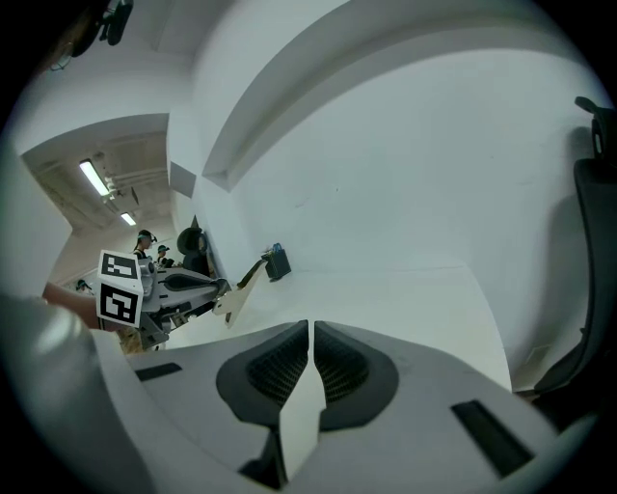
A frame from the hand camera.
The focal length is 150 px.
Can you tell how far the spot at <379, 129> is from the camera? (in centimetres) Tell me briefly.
32.1 centimetres from the camera.
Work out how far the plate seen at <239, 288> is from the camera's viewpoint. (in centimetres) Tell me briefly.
Roughly 24.5 centimetres.
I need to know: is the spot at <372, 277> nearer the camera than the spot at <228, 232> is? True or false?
true
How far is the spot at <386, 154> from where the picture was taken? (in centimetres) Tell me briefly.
About 33.8 centimetres.
